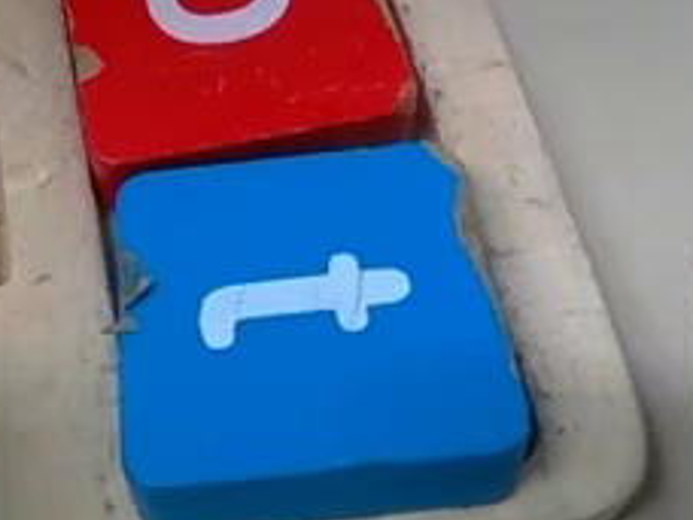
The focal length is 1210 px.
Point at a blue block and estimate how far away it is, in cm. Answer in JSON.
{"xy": [314, 357], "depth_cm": 9.6}
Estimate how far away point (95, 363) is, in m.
0.106
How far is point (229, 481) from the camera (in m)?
0.092
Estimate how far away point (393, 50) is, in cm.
11.4
